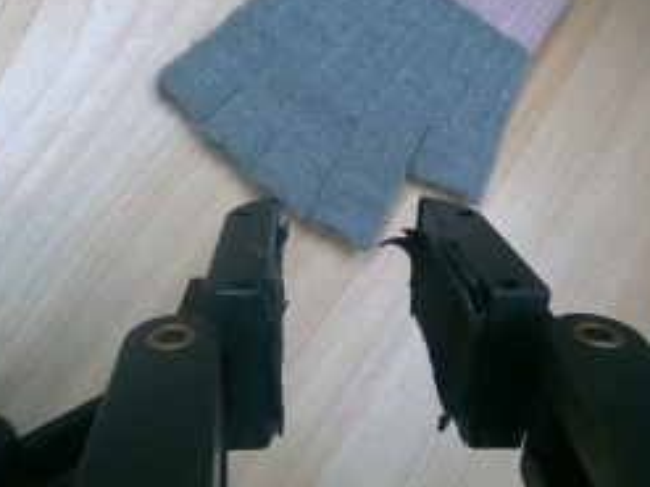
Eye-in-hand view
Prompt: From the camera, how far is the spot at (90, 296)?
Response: 17.7 cm

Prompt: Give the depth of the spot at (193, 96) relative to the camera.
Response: 19.3 cm

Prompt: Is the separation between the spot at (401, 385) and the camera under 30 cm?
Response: Yes

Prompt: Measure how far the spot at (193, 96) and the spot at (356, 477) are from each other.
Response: 13.7 cm

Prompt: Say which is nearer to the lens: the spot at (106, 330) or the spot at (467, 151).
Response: The spot at (106, 330)

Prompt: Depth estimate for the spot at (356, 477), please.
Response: 18.3 cm

